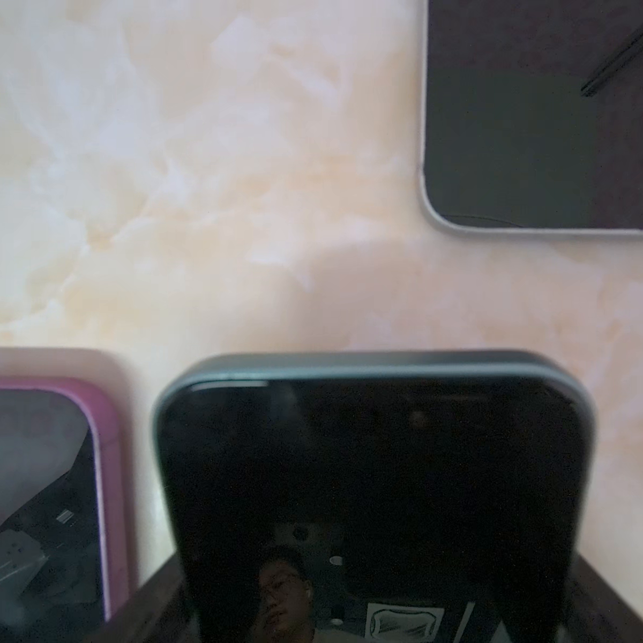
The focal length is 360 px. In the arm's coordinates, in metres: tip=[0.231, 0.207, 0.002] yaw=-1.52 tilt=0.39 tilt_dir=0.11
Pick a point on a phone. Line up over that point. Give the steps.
Phone: pixel (575, 99)
Where the gripper would land: (367, 528)
Error right in the picture: about 0.045 m
Error up in the picture: about 0.096 m
Picture right, in the arm's axes = (cos(yaw), sin(yaw)) = (cos(-1.52), sin(-1.52)) = (0.051, -0.999)
Picture up, in the arm's axes = (-sin(yaw), cos(yaw)) = (0.999, 0.051)
Move = error right * picture right + error up * picture up = 0.045 * (0.051, -0.999) + 0.096 * (0.999, 0.051) = (0.098, -0.040) m
New position = tip + move = (0.231, 0.207) + (0.098, -0.040) = (0.329, 0.167) m
Length of the move = sqrt(0.098^2 + (-0.040)^2) = 0.106 m
Lined up before the move (within 0.02 m)? 0.106 >= 0.02, so no
